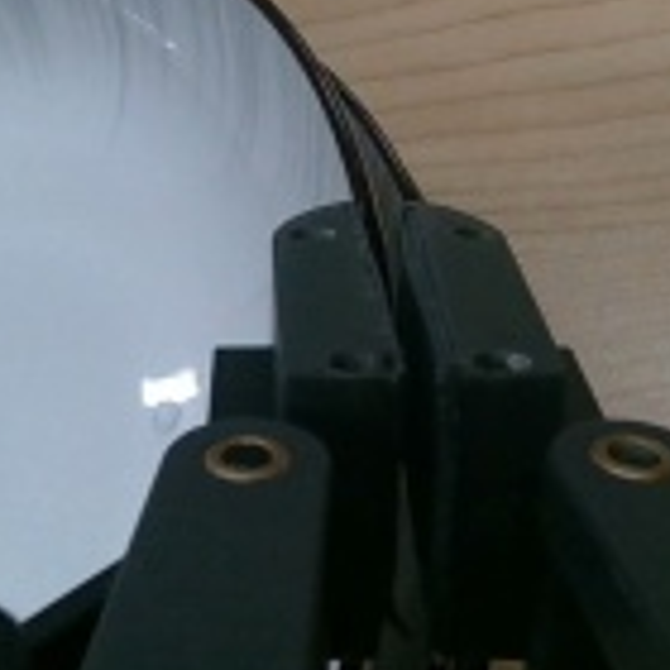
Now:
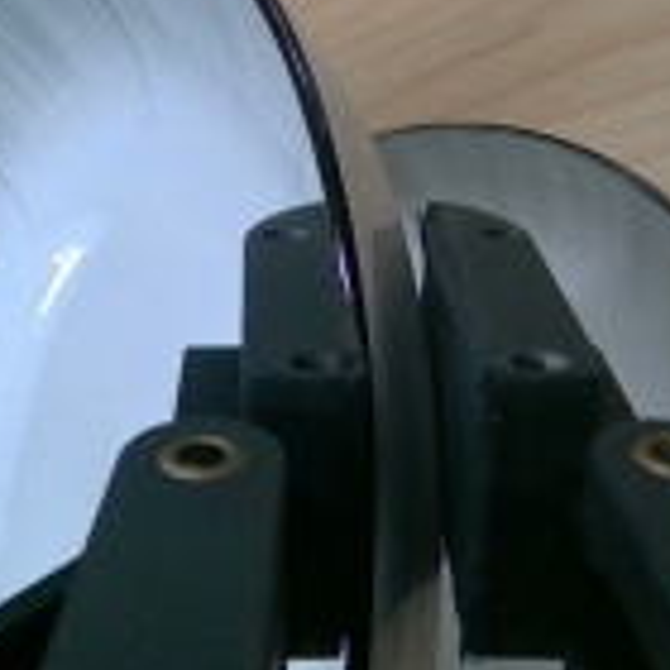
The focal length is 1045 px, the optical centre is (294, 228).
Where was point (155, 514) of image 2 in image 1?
on the gripper
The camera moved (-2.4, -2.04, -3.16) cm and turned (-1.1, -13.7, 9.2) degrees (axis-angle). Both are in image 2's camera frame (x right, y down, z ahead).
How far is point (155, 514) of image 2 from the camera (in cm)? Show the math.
In image 1: it moves with the camera, so can't triangulate
Depth ~ 6.5 cm
